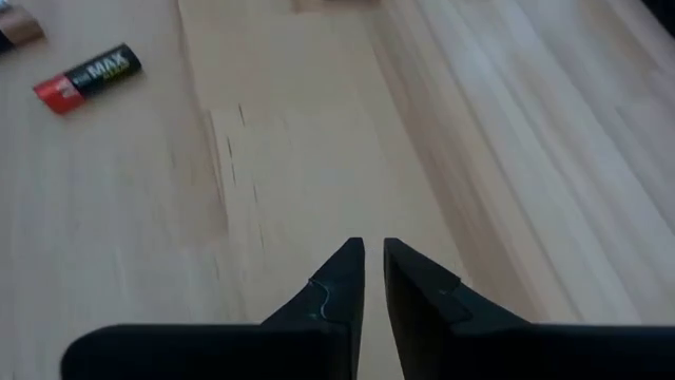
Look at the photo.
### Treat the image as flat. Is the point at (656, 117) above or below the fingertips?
Above.

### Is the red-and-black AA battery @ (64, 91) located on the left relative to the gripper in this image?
Yes.

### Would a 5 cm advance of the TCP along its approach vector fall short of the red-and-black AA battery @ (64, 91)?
Yes.

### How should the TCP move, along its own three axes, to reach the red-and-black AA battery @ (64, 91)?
Left by 14.7 cm / up by 4.4 cm / forward by 7.8 cm.

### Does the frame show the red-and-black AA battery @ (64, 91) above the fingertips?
Yes.

